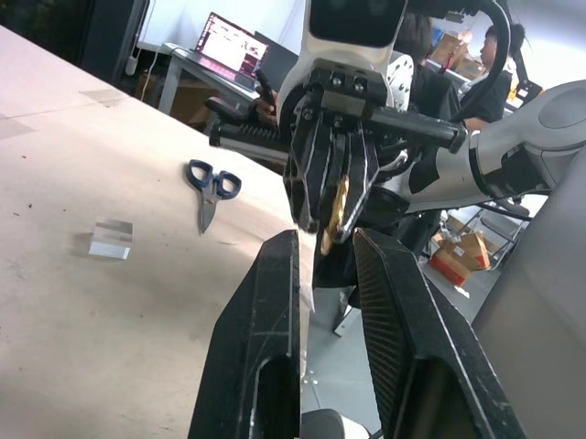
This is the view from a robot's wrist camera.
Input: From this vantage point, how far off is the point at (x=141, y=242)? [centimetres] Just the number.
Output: 30.0
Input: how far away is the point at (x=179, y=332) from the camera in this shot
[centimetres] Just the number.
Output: 24.4
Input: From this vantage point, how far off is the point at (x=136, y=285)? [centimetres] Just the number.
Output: 25.9
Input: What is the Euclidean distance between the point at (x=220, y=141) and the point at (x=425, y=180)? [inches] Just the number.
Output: 8.2
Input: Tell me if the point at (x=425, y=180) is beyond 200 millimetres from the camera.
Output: yes
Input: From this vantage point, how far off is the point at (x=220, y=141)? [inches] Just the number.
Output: 8.3
